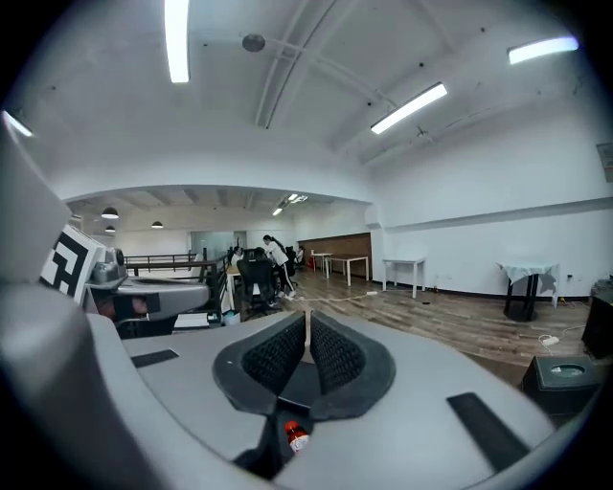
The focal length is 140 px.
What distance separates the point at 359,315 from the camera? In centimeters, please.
It's 216 centimeters away.
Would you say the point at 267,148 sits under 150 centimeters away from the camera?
no
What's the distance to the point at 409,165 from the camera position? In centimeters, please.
Around 265 centimeters.
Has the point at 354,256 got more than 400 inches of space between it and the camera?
no
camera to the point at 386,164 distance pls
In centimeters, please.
Its depth is about 316 centimeters.
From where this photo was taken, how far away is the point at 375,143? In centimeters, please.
The camera is 277 centimeters from the point at 375,143.
